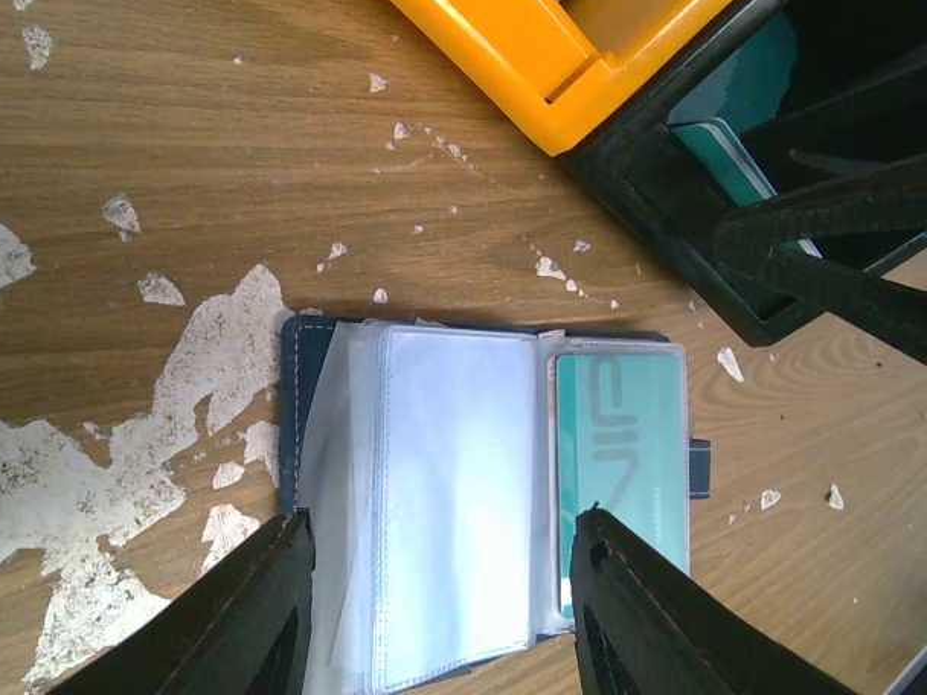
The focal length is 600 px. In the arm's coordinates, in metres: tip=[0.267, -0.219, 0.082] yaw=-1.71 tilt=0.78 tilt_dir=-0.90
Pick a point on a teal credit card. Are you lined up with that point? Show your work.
Teal credit card: pixel (624, 444)
Where the gripper would land if lowered straight down: (299, 496)
Gap right in the image ≈ 0.113 m
Gap up in the image ≈ 0.006 m
Image right, in the arm's axes = (cos(yaw), sin(yaw)) = (cos(-1.71), sin(-1.71)) = (-0.139, -0.990)
Image up, in the arm's axes = (-sin(yaw), cos(yaw)) = (0.990, -0.139)
Move = gap right × image right + gap up × image up = 0.113 × (-0.139, -0.990) + 0.006 × (0.990, -0.139) = (-0.010, -0.113) m
New position = tip + move = (0.267, -0.219) + (-0.010, -0.113) = (0.257, -0.332) m
Length of the move = √((-0.010)² + (-0.113)²) = 0.113 m
Lined up (within 0.02 m)? 0.113 ≥ 0.02, so no
